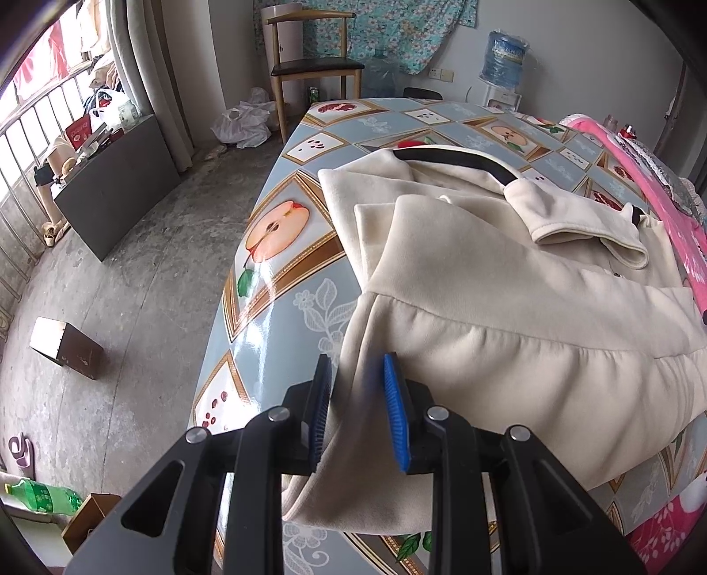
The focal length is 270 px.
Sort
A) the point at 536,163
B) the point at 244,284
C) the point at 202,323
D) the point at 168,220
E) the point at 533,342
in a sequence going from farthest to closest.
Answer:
the point at 168,220 → the point at 202,323 → the point at 536,163 → the point at 244,284 → the point at 533,342

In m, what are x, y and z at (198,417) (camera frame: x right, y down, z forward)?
(-0.113, 0.087, 0.161)

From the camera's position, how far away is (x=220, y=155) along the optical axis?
3.790 ft

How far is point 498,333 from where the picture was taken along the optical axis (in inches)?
4.70

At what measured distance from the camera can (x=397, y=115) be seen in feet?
1.108

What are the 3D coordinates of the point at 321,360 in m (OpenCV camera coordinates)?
(-0.014, 0.027, 0.114)

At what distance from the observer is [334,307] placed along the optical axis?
6.58 inches

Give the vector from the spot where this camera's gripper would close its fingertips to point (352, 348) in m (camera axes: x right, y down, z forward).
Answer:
(0.000, -0.013, -0.015)

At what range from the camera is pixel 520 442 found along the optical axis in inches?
2.34

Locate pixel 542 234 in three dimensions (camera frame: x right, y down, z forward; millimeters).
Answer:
(143, -48, 165)

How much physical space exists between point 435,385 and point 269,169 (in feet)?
3.918

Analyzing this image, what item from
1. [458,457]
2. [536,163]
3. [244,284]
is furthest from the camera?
[536,163]

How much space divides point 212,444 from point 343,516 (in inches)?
2.72

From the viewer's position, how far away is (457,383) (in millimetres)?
116

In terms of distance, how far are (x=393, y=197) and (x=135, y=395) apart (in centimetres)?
82.7

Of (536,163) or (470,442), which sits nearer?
(470,442)

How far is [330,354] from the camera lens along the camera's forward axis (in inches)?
5.96

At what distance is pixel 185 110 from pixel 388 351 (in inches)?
66.41

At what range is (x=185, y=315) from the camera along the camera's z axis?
2.262 ft

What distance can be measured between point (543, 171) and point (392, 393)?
0.377 m

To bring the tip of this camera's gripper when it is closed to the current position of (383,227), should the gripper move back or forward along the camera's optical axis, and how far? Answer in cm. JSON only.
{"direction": "forward", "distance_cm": 4.1}

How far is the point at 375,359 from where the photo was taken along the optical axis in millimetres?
116

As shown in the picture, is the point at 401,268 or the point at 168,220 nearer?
the point at 401,268

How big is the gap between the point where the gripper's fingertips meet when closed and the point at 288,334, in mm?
51

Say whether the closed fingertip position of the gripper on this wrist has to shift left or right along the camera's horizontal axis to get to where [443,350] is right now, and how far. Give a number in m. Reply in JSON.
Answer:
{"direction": "right", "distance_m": 0.041}

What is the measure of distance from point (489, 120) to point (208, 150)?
1440mm

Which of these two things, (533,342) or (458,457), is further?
(533,342)
